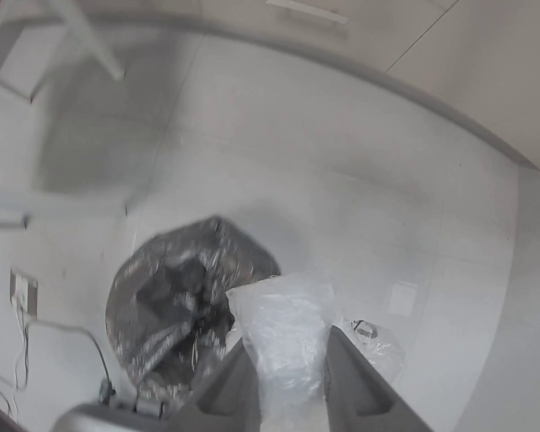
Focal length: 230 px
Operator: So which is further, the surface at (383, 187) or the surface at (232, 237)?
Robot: The surface at (383, 187)
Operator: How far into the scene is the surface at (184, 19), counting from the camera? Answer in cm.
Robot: 49.3 centimetres
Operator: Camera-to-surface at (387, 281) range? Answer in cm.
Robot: 56.9 centimetres
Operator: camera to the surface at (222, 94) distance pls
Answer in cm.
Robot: 53.4 centimetres
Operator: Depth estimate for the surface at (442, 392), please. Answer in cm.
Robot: 58.9 centimetres
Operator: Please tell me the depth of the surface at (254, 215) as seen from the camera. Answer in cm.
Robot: 53.5 centimetres
